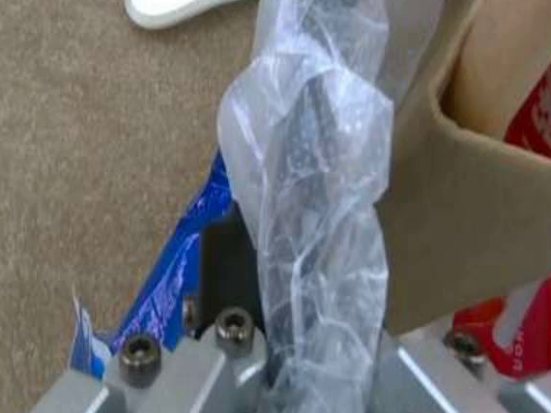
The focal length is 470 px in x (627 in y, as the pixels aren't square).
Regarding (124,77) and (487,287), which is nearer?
(487,287)

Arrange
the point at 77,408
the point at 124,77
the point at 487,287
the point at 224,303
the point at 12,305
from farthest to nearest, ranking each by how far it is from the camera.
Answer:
the point at 124,77 → the point at 12,305 → the point at 487,287 → the point at 224,303 → the point at 77,408

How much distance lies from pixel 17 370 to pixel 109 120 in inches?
7.19

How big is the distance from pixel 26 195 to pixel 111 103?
0.331ft

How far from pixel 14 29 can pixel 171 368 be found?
452 mm

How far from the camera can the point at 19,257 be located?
0.373 meters

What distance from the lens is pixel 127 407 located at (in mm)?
86

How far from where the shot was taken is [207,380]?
8.1cm

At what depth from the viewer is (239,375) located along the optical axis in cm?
9.4

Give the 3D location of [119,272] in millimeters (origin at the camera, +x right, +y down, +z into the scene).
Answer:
(-132, 42, 386)

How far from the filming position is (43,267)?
0.375 meters

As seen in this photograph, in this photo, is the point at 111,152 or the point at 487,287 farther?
the point at 111,152

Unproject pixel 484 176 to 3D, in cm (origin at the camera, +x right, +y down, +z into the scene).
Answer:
(4.1, -0.4, 9.9)

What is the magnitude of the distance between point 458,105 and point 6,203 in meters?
0.389

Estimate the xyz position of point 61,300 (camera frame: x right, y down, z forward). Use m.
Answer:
(-0.176, 0.058, 0.370)

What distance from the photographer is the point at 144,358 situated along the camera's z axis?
9.1cm

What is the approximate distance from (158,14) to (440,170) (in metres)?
0.400

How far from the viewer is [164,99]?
445 mm

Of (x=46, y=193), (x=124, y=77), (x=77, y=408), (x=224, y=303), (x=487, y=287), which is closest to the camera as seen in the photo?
(x=77, y=408)

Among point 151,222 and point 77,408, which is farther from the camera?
point 151,222

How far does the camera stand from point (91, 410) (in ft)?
0.247

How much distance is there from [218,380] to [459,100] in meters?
0.068

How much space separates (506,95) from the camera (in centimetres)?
10.2
